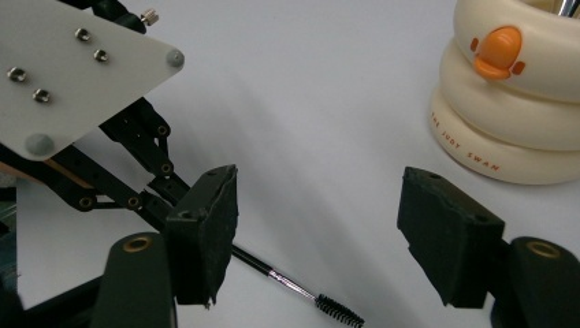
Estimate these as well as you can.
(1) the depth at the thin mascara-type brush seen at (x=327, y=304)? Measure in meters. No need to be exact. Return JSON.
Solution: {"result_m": 0.16}
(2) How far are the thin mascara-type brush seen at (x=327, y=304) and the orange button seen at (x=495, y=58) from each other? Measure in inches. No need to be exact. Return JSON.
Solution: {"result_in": 6}
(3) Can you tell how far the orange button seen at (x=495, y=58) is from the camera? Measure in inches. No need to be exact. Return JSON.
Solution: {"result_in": 5}
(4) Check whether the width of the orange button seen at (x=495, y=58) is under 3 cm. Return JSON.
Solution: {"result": true}
